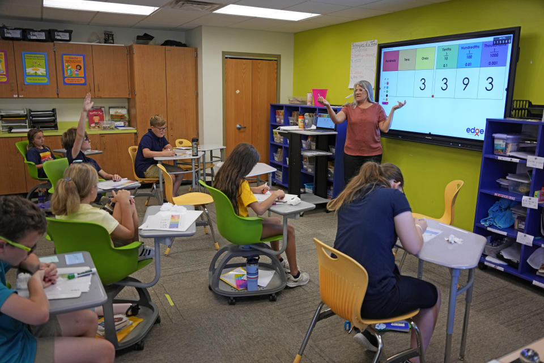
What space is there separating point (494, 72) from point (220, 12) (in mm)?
3505

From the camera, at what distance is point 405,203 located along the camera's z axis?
2.08 m

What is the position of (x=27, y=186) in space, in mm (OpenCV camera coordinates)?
(-3744, 74, 6449)

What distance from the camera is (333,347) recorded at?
265cm

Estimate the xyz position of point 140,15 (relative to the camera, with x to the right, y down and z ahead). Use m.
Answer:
(-1.86, -2.35, 5.97)

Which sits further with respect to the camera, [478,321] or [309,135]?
[309,135]

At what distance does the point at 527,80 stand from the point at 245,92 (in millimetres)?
4481

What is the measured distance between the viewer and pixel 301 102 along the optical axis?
688 centimetres

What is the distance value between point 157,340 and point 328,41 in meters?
5.30

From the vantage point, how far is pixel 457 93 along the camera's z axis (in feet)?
14.4

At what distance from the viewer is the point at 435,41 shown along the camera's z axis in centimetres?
454

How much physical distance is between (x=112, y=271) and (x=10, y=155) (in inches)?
197

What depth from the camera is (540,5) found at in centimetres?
377

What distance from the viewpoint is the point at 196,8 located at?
5332 millimetres

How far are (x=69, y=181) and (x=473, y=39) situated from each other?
388cm

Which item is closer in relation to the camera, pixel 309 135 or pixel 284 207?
pixel 284 207

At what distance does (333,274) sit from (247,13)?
465cm

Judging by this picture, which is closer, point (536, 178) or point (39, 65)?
point (536, 178)

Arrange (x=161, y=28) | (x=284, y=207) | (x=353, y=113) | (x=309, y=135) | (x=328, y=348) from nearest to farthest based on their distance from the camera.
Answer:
1. (x=328, y=348)
2. (x=284, y=207)
3. (x=353, y=113)
4. (x=309, y=135)
5. (x=161, y=28)

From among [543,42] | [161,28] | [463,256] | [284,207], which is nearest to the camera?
[463,256]

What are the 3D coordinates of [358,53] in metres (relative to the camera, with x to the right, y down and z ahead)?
(1.23, -1.81, 5.95)

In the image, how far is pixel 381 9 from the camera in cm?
514

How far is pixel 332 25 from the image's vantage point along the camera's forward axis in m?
6.46
